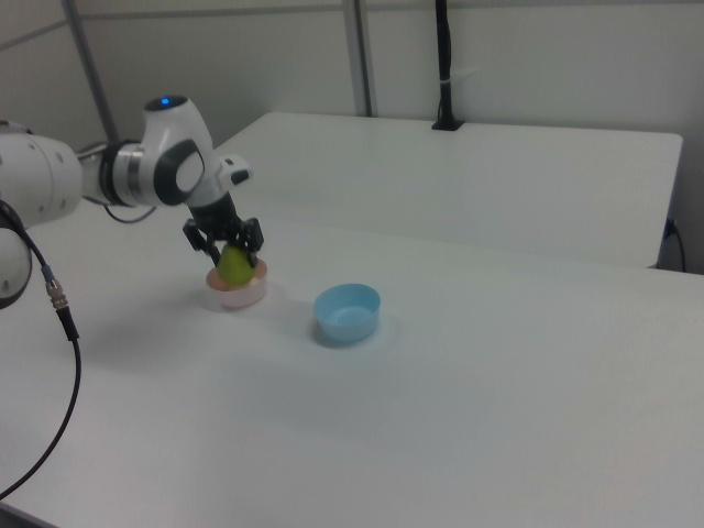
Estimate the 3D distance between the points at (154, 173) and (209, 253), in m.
0.303
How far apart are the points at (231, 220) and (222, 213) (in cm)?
2.8
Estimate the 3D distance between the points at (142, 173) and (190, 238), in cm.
26.3
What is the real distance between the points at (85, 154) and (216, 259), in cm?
33.6
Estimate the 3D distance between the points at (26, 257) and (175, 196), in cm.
35.6
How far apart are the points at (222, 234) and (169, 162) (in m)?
0.232
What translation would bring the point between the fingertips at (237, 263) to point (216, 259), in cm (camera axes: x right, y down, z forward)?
-3.9, -0.8, -0.6
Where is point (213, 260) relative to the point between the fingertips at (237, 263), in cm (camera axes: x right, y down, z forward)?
-4.2, -0.6, -1.0
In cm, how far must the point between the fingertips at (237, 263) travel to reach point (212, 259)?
4.6
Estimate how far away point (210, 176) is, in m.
1.102
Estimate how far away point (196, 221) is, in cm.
117.0
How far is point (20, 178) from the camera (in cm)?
73.5
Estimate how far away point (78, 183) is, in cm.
81.2
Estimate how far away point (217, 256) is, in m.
1.273
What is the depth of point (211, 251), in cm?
125.5
